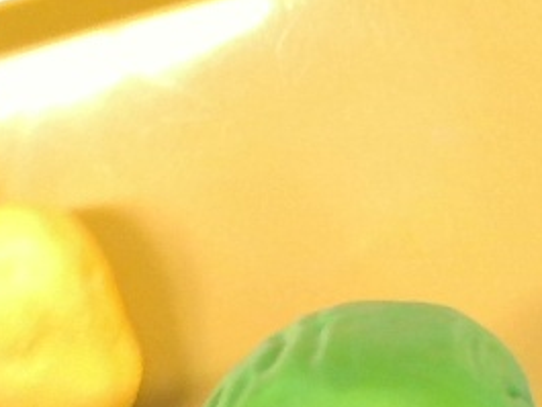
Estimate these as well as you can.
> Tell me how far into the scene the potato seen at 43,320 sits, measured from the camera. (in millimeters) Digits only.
285
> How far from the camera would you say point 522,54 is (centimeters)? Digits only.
28.4
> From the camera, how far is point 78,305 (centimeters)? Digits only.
28.7
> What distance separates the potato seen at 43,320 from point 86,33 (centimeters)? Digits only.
10.9
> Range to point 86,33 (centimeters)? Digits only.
31.6
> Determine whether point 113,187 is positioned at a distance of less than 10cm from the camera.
no
